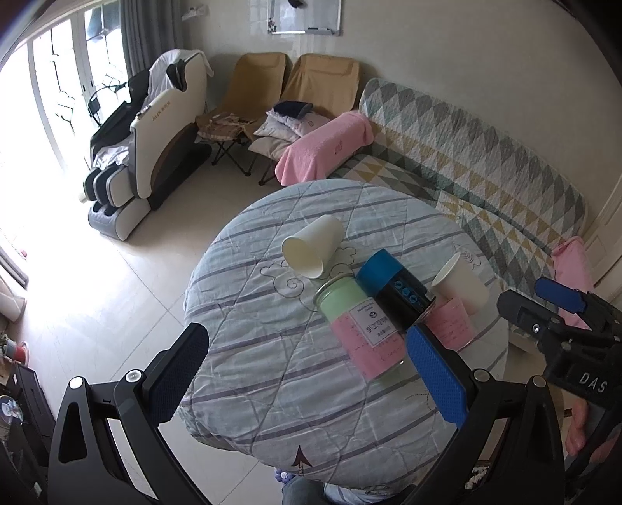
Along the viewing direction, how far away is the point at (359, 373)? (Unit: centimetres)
27.9cm

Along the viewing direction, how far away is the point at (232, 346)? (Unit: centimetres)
29.4cm

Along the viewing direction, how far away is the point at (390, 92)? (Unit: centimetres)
105.2cm

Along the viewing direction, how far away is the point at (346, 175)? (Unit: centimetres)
109.6cm

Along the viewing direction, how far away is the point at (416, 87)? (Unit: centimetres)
104.3cm

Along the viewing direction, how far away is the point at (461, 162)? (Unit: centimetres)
100.5cm

